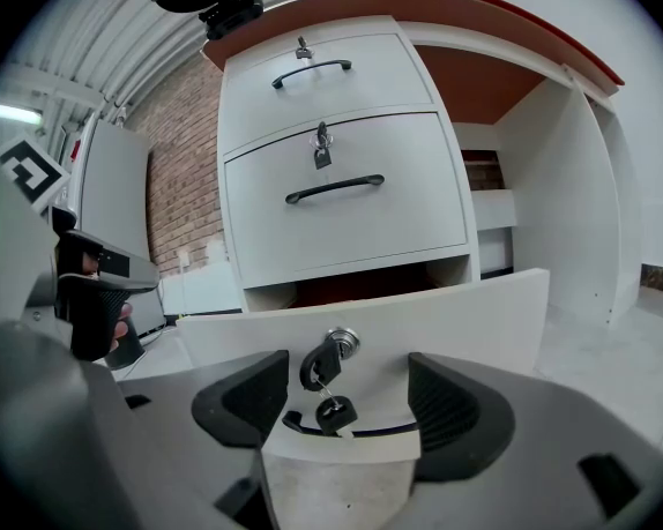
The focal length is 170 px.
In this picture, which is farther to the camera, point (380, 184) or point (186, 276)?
point (186, 276)

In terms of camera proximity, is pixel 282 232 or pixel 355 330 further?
pixel 282 232

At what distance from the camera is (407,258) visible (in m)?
0.189

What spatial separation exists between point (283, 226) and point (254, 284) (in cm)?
8.8

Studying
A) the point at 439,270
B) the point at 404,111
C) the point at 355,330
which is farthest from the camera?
the point at 439,270

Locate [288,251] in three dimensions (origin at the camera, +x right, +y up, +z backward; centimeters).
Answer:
(-5.4, 1.7, -21.3)

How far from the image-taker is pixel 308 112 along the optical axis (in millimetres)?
186

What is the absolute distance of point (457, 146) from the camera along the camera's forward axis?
15.9 centimetres

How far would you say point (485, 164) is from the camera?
22.42 inches

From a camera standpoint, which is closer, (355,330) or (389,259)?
(355,330)

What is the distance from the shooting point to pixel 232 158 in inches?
8.36

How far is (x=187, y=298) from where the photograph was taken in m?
0.956

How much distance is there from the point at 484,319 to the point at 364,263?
13.1cm

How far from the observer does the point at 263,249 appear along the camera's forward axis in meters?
0.218

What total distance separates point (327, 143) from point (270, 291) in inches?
9.24

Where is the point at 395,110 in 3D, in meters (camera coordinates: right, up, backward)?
(0.077, 0.194, -0.168)

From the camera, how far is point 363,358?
0.346 ft

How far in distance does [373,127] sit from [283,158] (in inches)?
4.63

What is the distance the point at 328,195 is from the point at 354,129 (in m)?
0.090

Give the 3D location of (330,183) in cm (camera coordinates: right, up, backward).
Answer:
(-0.1, 9.6, -19.4)

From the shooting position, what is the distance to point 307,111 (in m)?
0.187

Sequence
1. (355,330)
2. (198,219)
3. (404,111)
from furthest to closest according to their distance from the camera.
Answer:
(198,219), (404,111), (355,330)

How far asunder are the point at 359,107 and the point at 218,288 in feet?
3.398
